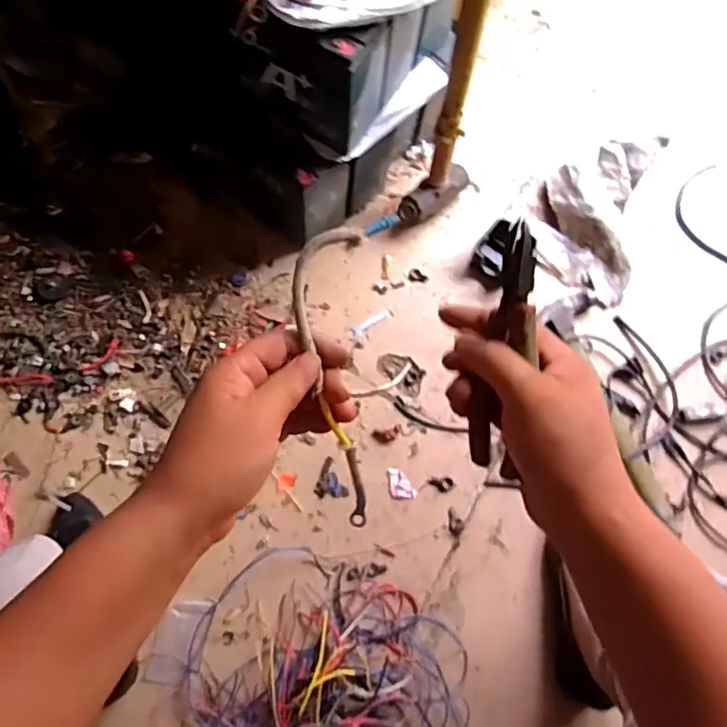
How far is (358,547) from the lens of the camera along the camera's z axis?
79.5 cm

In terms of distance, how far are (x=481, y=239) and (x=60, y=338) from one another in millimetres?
628

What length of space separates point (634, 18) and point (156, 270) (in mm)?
954

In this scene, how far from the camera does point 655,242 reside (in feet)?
3.158

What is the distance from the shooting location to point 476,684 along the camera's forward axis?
0.770m

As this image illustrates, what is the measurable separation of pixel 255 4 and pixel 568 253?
565 millimetres

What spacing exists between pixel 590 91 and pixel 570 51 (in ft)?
0.295

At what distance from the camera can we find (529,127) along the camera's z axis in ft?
3.232

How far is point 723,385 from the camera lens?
88.5 cm

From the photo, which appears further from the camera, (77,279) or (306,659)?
(77,279)

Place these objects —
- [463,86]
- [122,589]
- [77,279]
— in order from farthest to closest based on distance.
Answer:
[77,279] → [463,86] → [122,589]

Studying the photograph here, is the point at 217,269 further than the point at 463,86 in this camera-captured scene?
Yes

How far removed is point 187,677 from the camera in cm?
73.2

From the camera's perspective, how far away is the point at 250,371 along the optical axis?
333 mm

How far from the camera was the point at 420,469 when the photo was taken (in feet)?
2.719

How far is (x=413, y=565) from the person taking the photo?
2.614ft

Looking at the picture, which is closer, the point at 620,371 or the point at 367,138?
the point at 367,138

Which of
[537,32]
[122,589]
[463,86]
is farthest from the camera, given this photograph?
[537,32]

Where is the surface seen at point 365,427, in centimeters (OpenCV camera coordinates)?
(0.1, 8.6, 83.4)

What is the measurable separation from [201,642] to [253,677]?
75 mm

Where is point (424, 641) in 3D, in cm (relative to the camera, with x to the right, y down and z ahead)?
(7.3, 34.1, 77.1)

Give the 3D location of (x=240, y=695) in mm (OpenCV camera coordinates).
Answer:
(-146, 388, 726)

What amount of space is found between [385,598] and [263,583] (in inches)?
6.13
